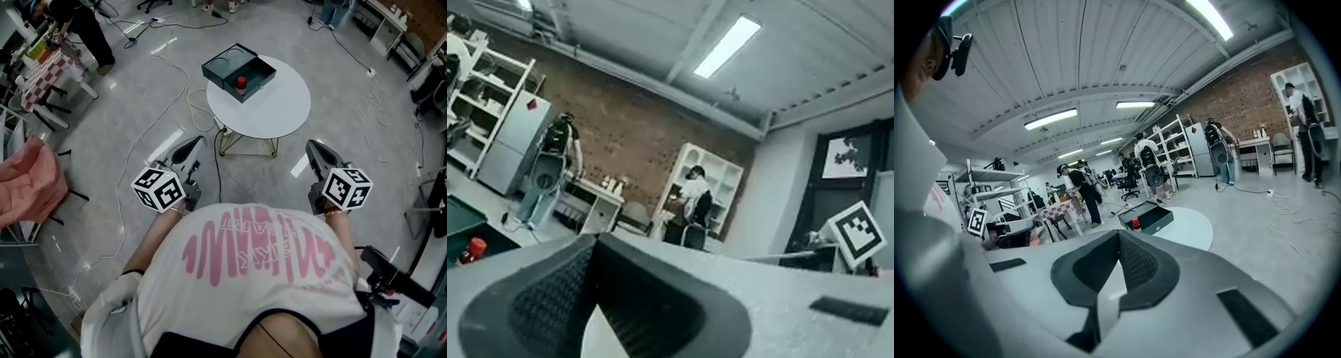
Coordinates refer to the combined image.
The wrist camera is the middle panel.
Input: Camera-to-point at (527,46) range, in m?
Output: 3.3 m
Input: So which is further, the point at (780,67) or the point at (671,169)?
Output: the point at (671,169)
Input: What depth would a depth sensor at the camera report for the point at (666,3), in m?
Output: 2.3 m
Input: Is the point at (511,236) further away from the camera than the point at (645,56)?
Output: no
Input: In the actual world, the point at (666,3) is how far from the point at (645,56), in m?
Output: 1.4 m
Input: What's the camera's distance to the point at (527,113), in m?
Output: 2.9 m
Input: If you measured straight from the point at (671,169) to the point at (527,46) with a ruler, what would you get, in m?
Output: 3.4 m
